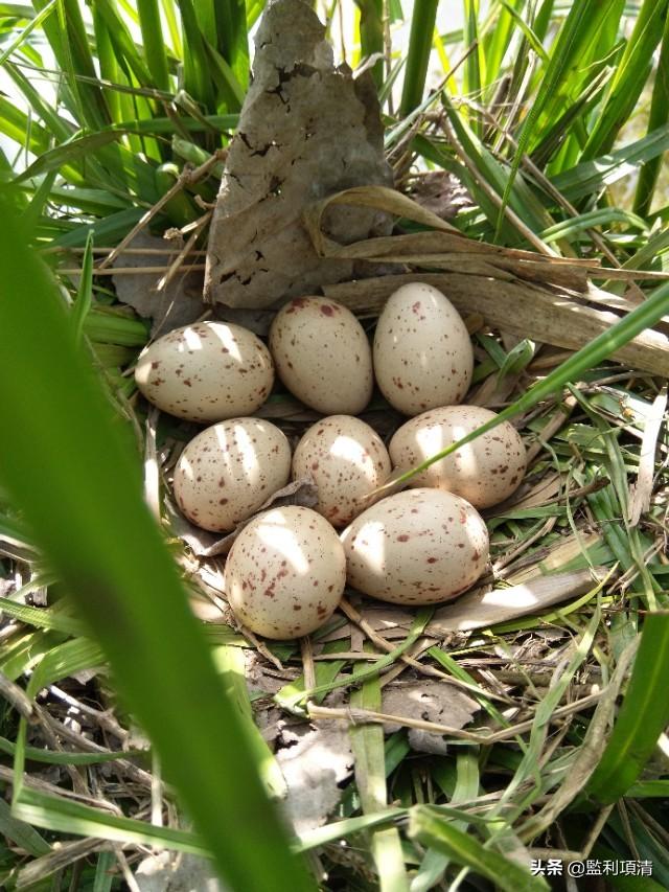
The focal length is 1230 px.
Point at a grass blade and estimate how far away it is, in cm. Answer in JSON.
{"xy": [84, 291], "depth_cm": 35.8}
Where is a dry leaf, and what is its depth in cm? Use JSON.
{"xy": [509, 601], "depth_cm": 37.3}
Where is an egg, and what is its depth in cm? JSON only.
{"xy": [416, 548], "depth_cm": 37.8}
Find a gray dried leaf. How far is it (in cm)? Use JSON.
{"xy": [314, 772], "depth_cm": 32.7}
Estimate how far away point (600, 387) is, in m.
0.407
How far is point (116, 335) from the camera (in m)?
0.425
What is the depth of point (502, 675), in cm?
35.1
